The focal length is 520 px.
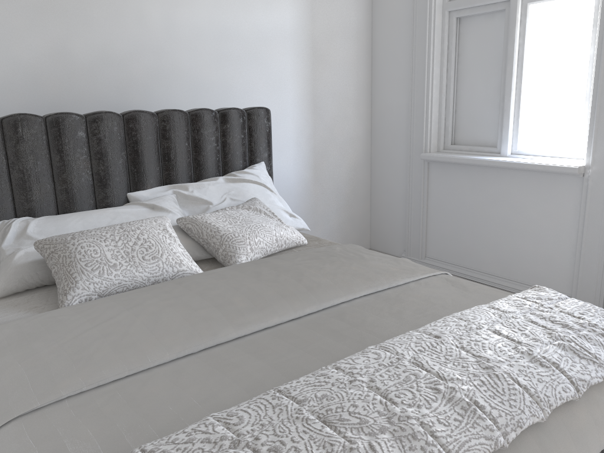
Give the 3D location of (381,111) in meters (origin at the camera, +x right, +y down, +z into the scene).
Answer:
(0.61, -0.86, 3.97)

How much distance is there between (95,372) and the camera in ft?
4.10

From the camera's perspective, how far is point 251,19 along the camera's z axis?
3.31 meters

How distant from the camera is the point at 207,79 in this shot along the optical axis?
3.20 m

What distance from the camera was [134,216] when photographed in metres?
2.28

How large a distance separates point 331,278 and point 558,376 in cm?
79

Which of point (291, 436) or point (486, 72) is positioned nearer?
point (291, 436)

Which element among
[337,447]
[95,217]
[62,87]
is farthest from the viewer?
[62,87]

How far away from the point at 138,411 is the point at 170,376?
148 mm

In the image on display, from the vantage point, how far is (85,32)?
2744mm

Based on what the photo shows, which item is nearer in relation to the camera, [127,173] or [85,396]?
[85,396]

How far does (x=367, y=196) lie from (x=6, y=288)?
2852 millimetres

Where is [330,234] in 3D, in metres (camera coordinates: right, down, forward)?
(0.22, 0.08, 4.02)

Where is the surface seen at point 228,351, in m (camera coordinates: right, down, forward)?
(-0.19, 0.34, 1.39)

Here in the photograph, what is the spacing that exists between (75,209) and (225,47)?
145 cm

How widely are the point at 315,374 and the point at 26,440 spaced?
60cm

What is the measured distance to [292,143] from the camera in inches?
144

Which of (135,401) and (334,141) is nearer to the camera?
(135,401)

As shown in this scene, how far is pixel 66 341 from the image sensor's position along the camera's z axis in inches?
55.1

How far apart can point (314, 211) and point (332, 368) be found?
275cm

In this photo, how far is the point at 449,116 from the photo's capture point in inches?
142

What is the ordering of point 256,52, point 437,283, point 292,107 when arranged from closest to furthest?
point 437,283, point 256,52, point 292,107

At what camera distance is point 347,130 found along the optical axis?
394 centimetres
